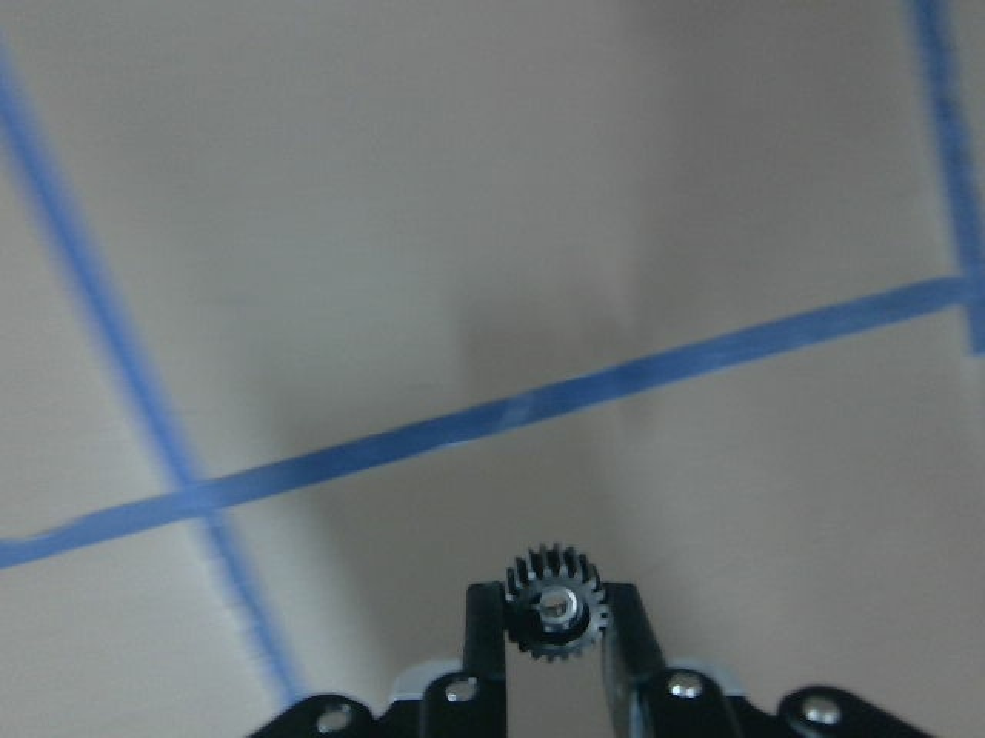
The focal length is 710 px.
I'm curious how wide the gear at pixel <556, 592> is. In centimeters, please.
2.0 centimeters
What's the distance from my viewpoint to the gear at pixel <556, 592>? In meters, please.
0.145 meters
